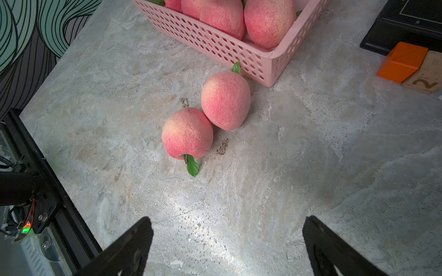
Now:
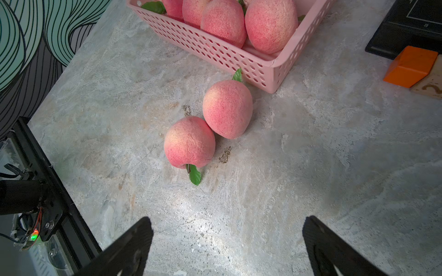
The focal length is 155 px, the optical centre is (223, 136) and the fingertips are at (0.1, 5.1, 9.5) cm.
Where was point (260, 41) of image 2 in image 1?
[259, 34]
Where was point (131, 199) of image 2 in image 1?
[127, 190]
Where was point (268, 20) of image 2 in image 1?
[267, 13]
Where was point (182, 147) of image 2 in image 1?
[180, 137]
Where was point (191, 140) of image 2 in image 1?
[189, 130]
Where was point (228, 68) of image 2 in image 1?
[226, 61]
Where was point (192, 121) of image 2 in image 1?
[190, 111]
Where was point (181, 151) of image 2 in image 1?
[179, 140]
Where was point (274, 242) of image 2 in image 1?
[270, 231]
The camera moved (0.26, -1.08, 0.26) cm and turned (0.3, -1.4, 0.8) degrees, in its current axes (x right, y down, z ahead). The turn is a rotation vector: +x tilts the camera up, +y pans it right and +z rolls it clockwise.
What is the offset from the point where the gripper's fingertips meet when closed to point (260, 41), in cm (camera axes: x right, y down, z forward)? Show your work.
Same point in image 1: (259, 34)
Lens distortion: small
With the camera's turn undone = (259, 34) rotated by (-0.3, 1.4, -0.8) degrees = (261, 34)
Parallax in y = 34 - 41 = -7 px, too small to triangulate
Estimated depth ≈ 23.0 cm
Right of the camera ≈ 5.5 cm
Down from the camera ≈ -13.2 cm
From the fingertips = (right, down, depth) - fingertips = (5.5, -13.2, 23.0) - (0.1, 5.1, 9.5) = (5.4, -18.3, 13.5) cm
Between the fingers? no
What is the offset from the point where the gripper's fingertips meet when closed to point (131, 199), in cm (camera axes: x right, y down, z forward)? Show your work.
Same point in image 1: (127, 190)
Lens distortion: small
With the camera's turn undone = (127, 190) rotated by (-0.3, 1.4, -0.8) degrees = (133, 191)
Parallax in y = 191 - 199 = -8 px, too small to triangulate
Estimated depth ≈ 28.7 cm
Right of the camera ≈ -17.2 cm
Down from the camera ≈ 10.8 cm
From the fingertips = (right, down, depth) - fingertips = (-17.2, 10.8, 28.7) - (0.1, 5.1, 9.5) = (-17.3, 5.7, 19.2) cm
Between the fingers? no
